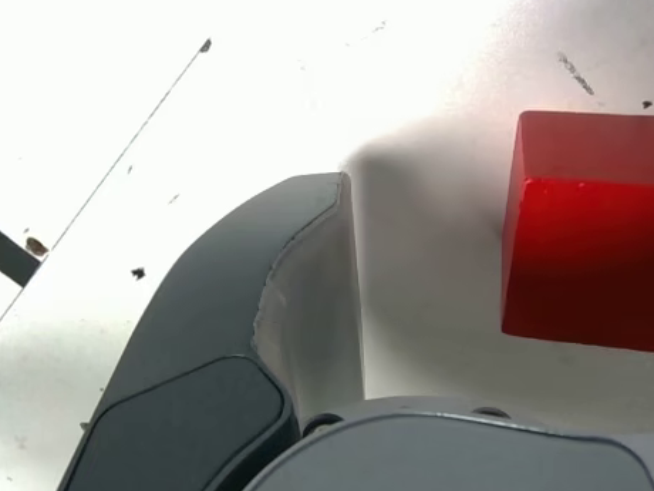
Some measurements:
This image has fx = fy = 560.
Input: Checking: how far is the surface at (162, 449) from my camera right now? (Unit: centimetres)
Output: 6.6 cm
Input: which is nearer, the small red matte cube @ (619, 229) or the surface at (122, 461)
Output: the surface at (122, 461)
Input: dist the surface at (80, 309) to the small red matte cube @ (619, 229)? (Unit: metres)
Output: 0.196 m
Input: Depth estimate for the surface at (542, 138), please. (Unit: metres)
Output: 0.120 m
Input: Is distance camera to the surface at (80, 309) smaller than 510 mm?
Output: yes
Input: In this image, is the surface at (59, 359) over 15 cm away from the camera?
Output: yes
